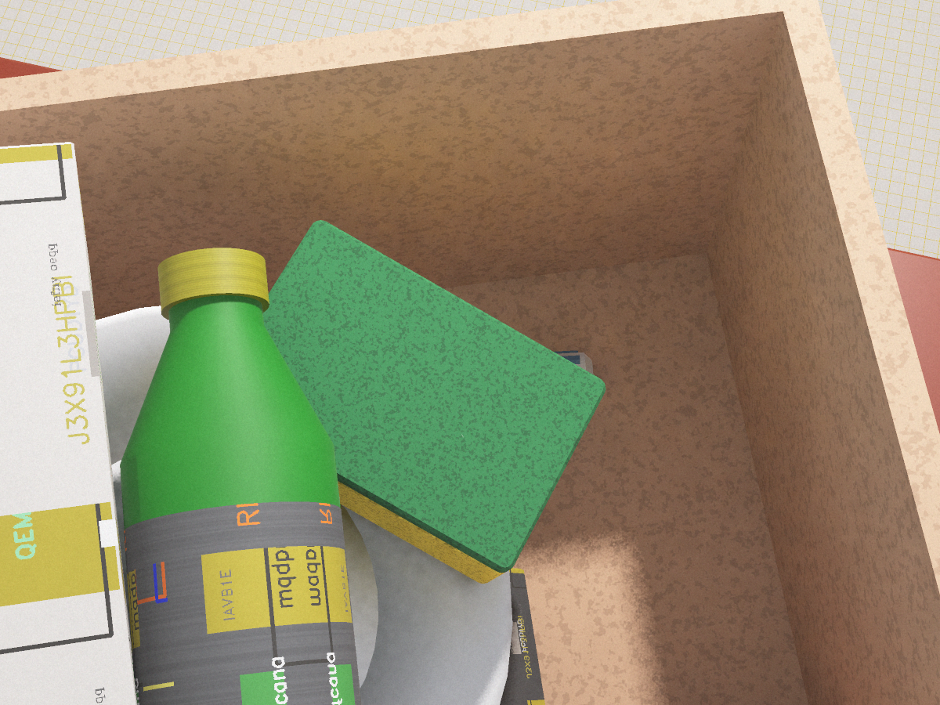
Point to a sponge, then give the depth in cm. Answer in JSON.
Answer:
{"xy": [427, 402], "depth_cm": 42.4}

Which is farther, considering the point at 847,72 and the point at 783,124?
the point at 847,72

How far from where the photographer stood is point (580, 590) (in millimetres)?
536

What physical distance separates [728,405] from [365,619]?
0.184 m

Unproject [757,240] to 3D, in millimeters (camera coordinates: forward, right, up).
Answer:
(502, 101, 40)

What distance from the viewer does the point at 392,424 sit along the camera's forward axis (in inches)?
16.54

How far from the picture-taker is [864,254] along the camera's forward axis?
40.2cm

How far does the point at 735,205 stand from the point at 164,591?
26.8 cm

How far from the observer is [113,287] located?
540 millimetres

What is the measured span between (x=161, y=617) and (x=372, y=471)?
0.083 metres

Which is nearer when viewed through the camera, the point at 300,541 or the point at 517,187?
the point at 300,541

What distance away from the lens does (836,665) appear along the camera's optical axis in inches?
18.66

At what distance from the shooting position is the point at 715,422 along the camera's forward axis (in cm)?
56.0

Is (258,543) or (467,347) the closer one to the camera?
(258,543)

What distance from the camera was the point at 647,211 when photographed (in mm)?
545

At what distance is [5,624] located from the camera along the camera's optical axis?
0.309 meters

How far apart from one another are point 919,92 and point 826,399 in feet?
4.095

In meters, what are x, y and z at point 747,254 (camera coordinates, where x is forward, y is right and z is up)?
(0.518, 0.101, 0.036)
